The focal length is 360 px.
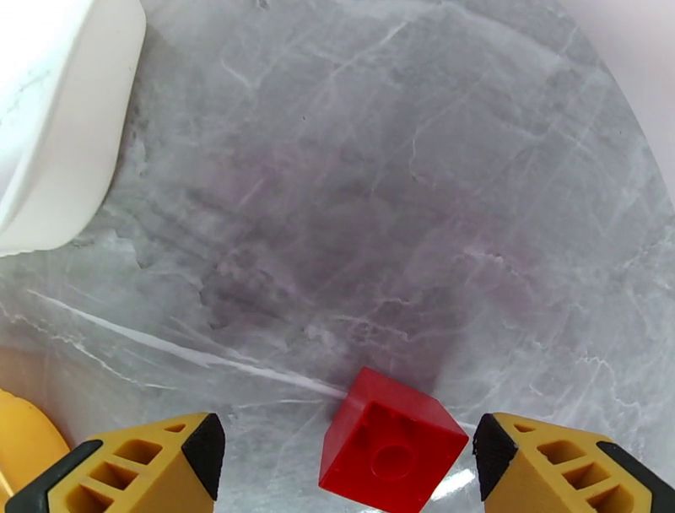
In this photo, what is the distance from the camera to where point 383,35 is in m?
0.137

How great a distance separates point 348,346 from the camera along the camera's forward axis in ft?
0.421

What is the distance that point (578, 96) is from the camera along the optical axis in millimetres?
137

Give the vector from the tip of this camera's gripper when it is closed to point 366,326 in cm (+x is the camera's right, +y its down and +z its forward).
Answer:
(0.5, -2.5, 3.9)

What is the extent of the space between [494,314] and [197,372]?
0.119m

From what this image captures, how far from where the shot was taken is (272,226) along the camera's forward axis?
131 millimetres

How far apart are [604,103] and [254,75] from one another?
0.593 feet

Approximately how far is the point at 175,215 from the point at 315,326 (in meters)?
0.071

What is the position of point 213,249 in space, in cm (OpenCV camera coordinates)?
(-5.1, -0.4, 13.0)

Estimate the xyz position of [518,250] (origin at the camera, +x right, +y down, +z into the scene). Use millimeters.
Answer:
(69, -4, 131)

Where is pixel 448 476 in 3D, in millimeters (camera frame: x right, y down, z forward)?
(43, 91, 125)

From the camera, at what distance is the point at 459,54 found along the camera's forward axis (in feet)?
0.451

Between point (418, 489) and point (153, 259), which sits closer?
point (418, 489)

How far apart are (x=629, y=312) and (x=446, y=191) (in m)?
0.115

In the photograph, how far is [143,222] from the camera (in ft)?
0.428

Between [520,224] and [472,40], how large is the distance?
0.092 metres

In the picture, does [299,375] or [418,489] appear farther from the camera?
[299,375]

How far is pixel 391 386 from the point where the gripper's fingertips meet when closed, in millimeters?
27

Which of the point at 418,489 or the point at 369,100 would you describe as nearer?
the point at 418,489

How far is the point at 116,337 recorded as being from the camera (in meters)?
0.127

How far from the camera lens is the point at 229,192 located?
5.18 inches

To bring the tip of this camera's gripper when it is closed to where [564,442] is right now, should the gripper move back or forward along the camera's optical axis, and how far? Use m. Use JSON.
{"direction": "back", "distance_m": 0.022}

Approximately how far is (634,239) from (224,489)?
22.8 cm

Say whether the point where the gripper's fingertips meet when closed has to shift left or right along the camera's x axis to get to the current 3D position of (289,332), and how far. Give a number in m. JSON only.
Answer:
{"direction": "left", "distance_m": 0.023}

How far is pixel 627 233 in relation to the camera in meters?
0.133
